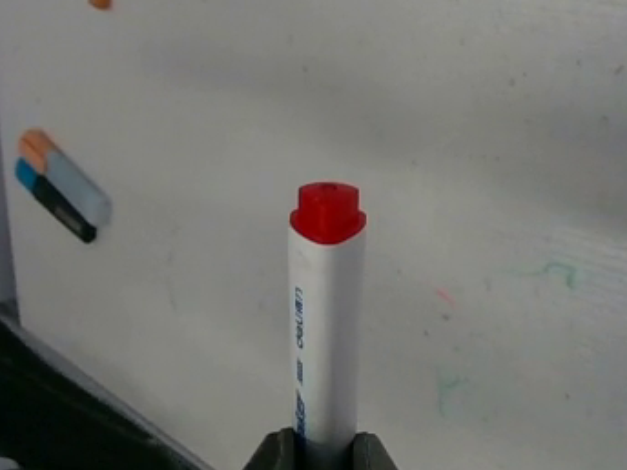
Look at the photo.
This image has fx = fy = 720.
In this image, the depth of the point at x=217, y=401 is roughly 0.491m.
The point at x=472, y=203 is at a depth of 0.317m.
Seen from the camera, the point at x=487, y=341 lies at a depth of 0.324m.
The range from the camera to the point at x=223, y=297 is 0.464m.
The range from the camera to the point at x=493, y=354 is 0.324m.
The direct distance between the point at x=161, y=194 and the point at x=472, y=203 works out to 0.245m.
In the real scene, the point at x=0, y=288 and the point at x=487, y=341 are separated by 0.580m, point to point.
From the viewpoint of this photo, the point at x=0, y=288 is 0.742m away.
